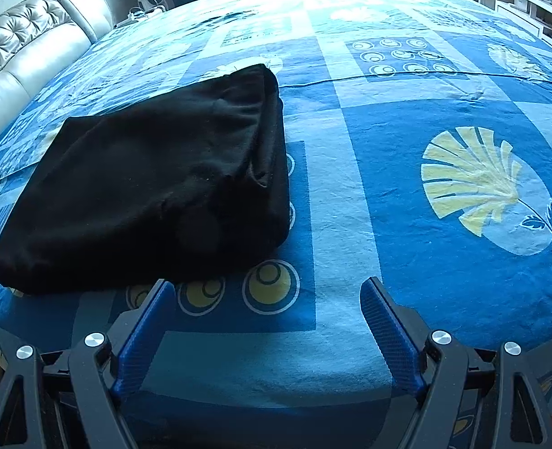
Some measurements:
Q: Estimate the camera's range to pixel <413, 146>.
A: It's about 200 millimeters away.
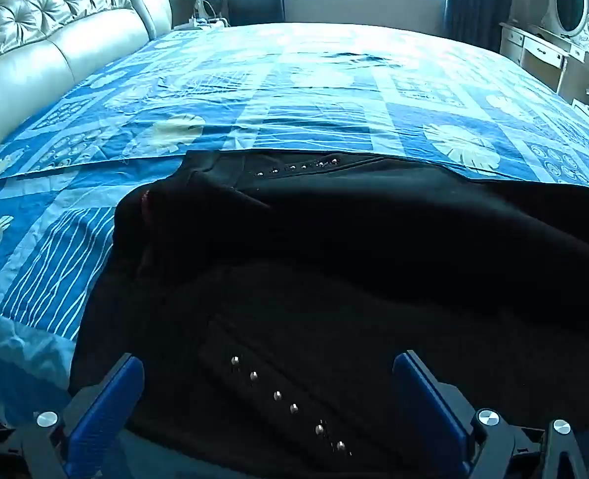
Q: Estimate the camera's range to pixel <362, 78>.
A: It's about 537 millimeters away.
